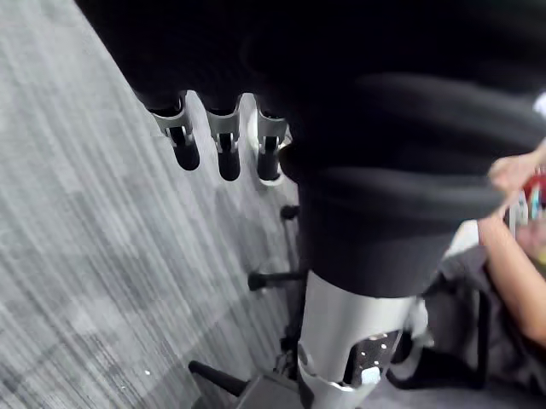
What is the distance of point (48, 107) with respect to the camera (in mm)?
491

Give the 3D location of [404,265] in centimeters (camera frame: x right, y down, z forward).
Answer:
(3.5, 1.4, 7.2)

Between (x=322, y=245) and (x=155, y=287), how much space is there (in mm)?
678

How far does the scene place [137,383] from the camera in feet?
2.017

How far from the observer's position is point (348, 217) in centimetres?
6.6

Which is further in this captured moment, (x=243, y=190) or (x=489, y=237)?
(x=243, y=190)

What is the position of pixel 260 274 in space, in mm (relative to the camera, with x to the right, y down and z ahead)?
(-69, 216, 905)

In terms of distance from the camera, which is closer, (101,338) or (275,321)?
(101,338)

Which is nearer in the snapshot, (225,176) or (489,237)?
(225,176)

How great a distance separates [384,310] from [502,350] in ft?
2.532

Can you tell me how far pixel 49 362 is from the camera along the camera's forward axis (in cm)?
49.2

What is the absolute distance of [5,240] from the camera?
1.469 ft

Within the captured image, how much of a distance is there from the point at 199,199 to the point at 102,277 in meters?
0.295

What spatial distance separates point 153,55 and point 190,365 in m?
0.828

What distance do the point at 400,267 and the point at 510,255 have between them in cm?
71.8

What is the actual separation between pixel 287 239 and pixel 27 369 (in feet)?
2.547

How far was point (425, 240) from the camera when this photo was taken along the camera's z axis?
0.067 meters

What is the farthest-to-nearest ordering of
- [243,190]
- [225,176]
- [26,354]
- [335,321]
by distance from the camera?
[243,190] → [26,354] → [225,176] → [335,321]

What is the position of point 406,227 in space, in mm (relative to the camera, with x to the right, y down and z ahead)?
(31, 3, 63)

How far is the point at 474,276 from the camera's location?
600 mm

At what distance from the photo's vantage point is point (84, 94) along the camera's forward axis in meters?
0.534

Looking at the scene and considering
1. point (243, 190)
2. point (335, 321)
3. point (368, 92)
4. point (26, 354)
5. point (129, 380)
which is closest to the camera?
point (368, 92)

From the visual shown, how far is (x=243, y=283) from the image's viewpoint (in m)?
0.863
